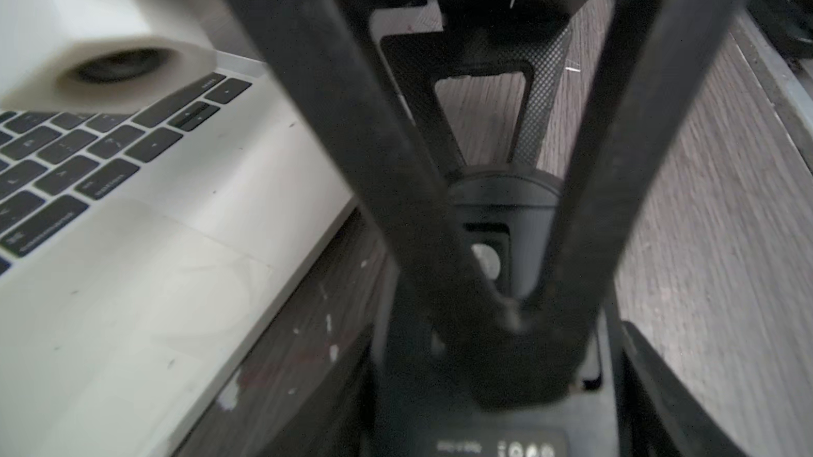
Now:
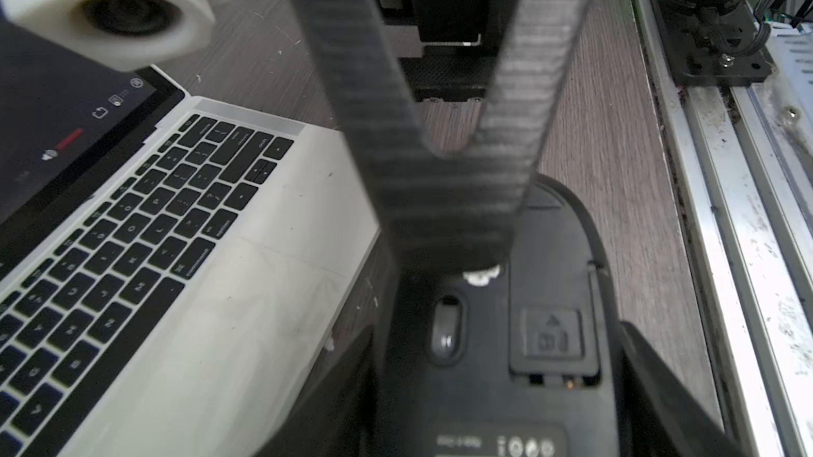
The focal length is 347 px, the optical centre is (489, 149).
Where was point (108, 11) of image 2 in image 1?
moved
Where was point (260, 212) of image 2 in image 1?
[174, 168]
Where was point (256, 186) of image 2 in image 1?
[181, 133]
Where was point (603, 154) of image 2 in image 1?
[696, 129]
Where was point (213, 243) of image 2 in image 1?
[85, 205]
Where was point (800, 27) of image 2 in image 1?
out of view
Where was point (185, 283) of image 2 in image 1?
[12, 263]
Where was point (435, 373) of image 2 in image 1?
moved
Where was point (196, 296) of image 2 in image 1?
[21, 285]
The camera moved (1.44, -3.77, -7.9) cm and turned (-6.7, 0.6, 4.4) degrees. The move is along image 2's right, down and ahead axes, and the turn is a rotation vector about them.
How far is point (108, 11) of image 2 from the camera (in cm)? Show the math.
Match in image 1: it moved, so can't triangulate
Estimated depth ≈ 9.2 cm
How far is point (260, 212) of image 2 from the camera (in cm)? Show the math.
Match in image 1: (174, 168)
Lens distortion: small
With the camera's turn undone = (174, 168) rotated by (6.7, -0.6, -4.4) degrees = (169, 152)
Disparity in x = 169 - 260 = -91 px
Pixels from centre = 169 - 489 = -320 px
Depth = (focal length × move right - pixels from centre × move ahead) / disparity = (347 × 1.44 - (-320) × (-7.9)) / (-91) = (499.68 - 2528) / (-91) = -2028.32 / (-91) = 22.3 cm
